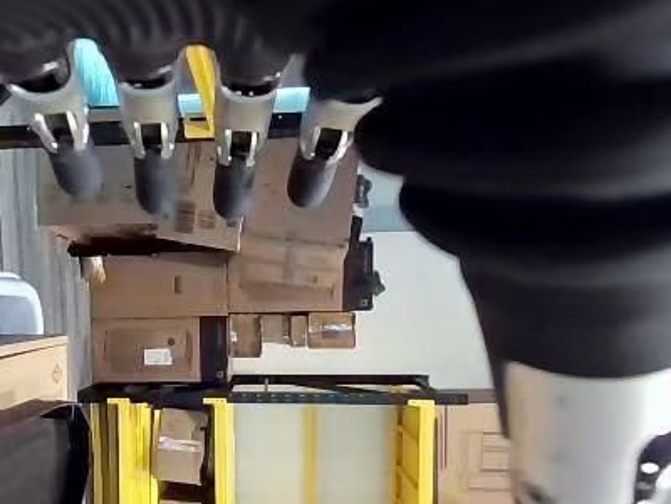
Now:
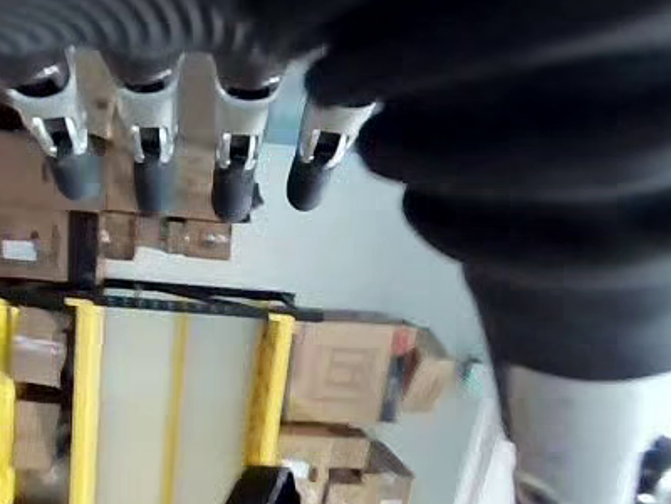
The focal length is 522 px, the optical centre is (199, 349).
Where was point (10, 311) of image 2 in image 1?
[154, 414]
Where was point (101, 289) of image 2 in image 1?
[231, 386]
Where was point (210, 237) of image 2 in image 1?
[333, 327]
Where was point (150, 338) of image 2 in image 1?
[280, 432]
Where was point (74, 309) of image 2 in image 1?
[211, 408]
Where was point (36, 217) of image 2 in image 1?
[171, 326]
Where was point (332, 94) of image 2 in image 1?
on the gripper
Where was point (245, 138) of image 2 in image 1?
on the gripper
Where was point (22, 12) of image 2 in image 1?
on the gripper
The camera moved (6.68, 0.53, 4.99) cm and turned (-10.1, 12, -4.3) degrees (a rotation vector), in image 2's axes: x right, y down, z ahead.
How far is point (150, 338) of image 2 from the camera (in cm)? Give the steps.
Same point in image 1: (280, 432)
Lens distortion: small
Corrected for the turn = (280, 432) rotated by (10.1, -12, 4.3) degrees = (167, 340)
Shift in x = 167 − 150 = 17 px
Pixels from centre = 167 − 199 = -32 px
Depth = (focal length × move right − pixels from centre × move ahead) / shift = (522 × 6.68 − (-32) × 4.99) / 17 = (3486.96 − (-159.68)) / 17 = 3646.64 / 17 = 214.5 cm
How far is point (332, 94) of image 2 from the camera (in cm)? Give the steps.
Same point in image 1: it moves with the camera, so can't triangulate
Estimated depth ≈ 6.0 cm
